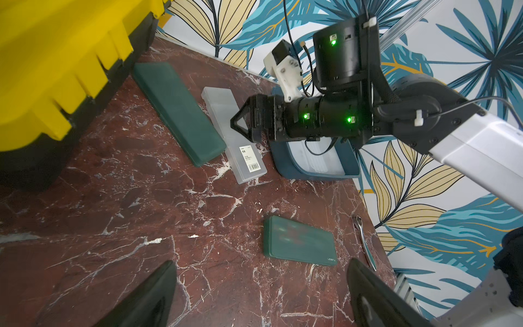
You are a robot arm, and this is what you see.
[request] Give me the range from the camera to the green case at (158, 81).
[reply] Roughly 32.7 centimetres from the viewpoint.
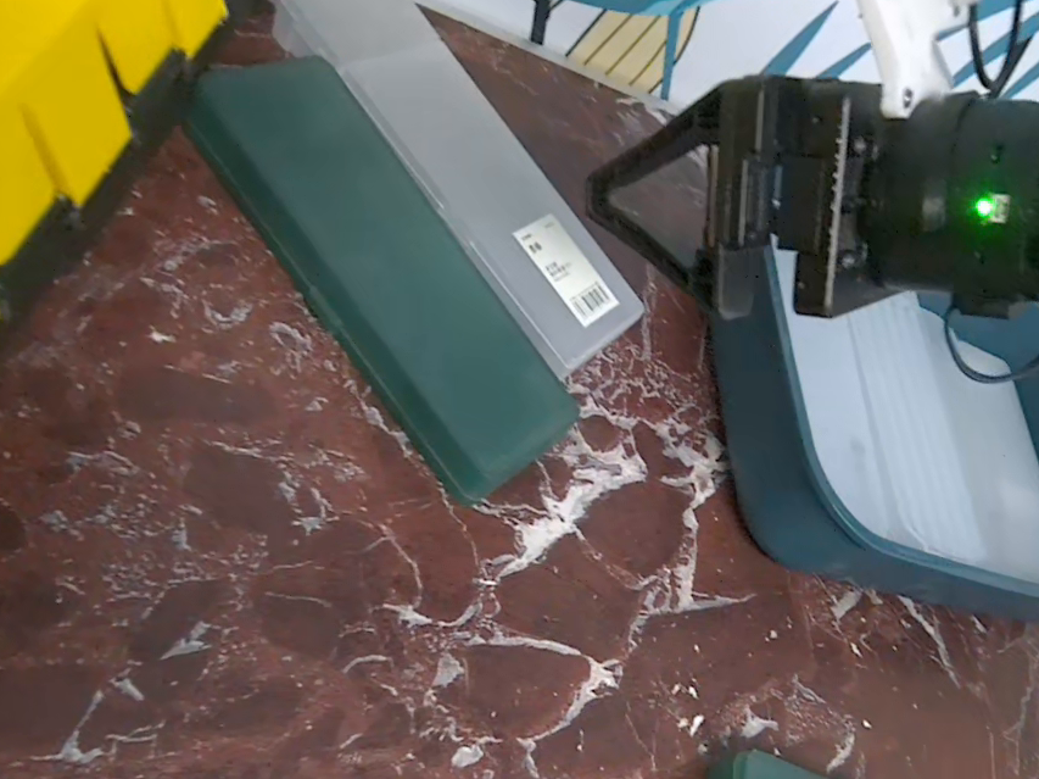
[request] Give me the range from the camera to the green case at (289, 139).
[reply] Roughly 34.4 centimetres from the viewpoint.
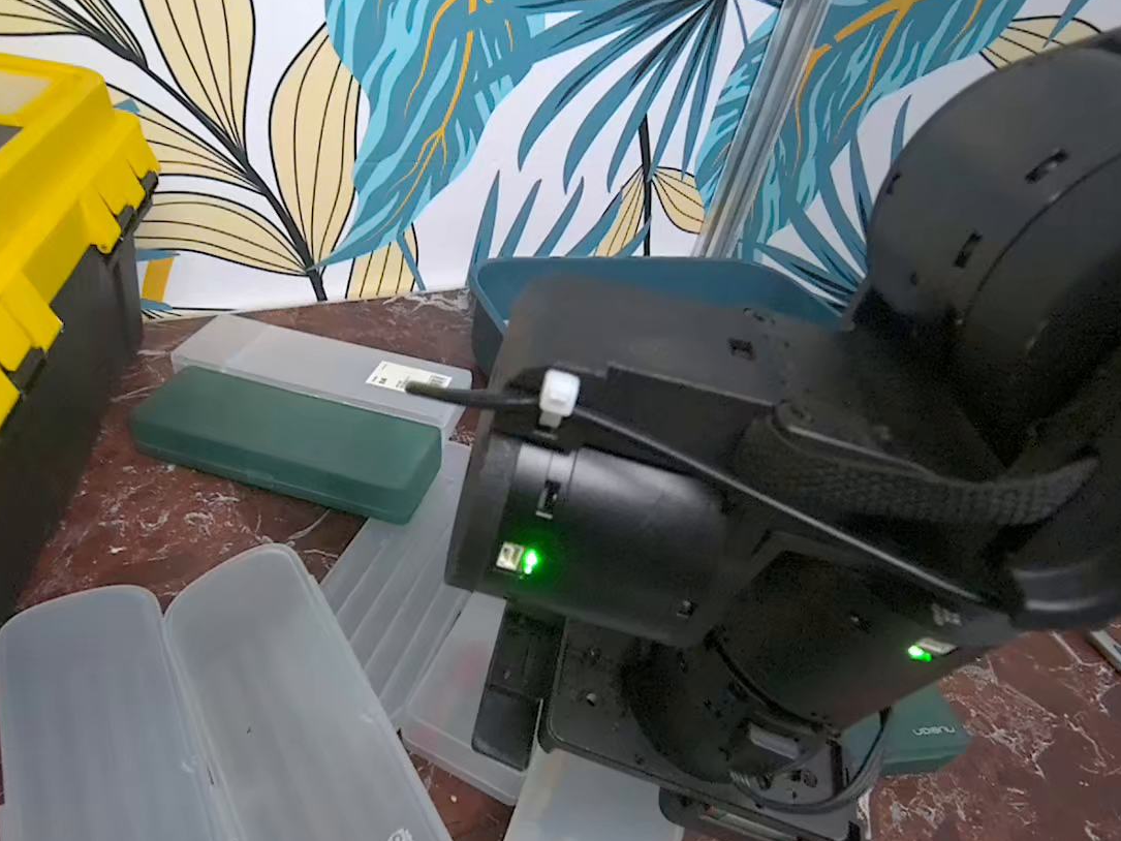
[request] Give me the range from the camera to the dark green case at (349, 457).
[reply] Roughly 43.1 centimetres from the viewpoint.
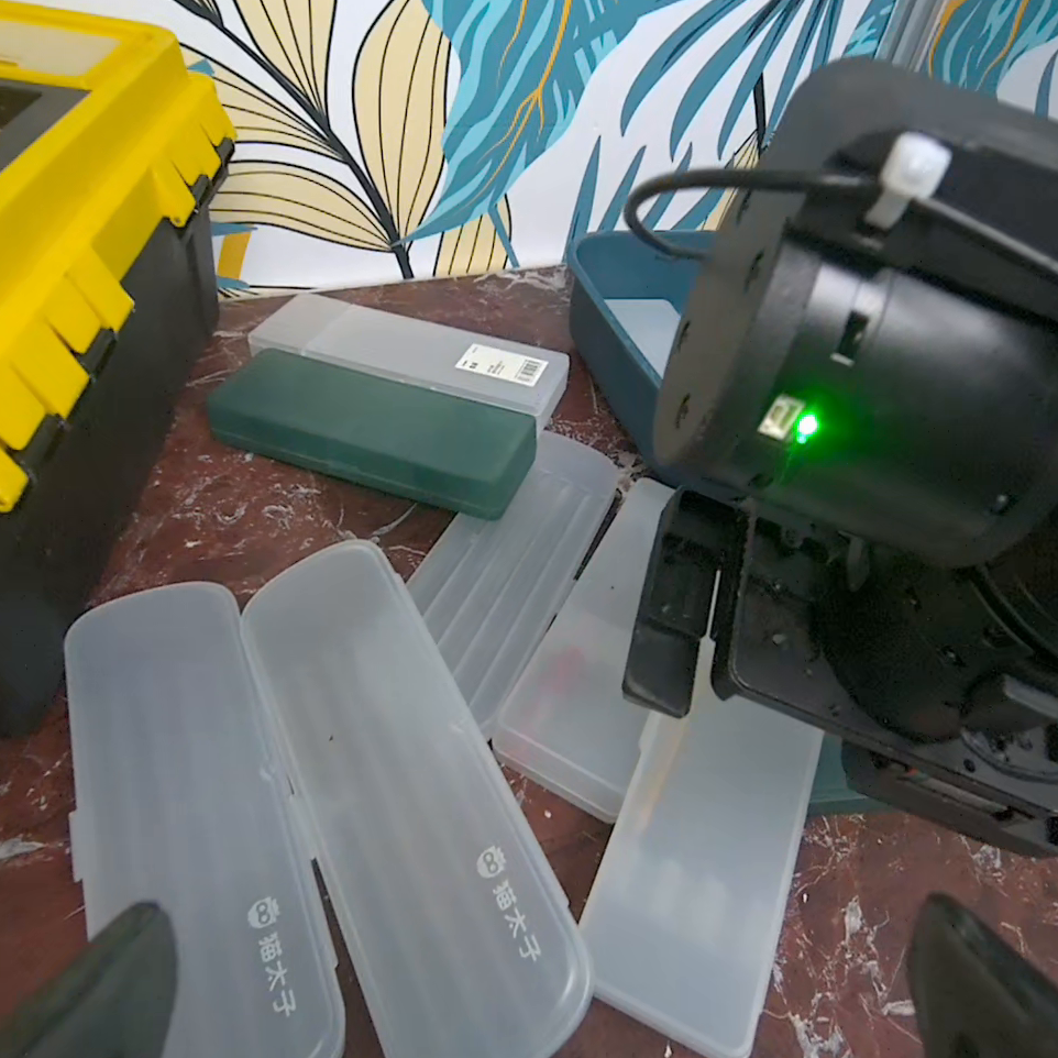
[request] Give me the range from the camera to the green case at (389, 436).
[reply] Roughly 43.2 centimetres from the viewpoint.
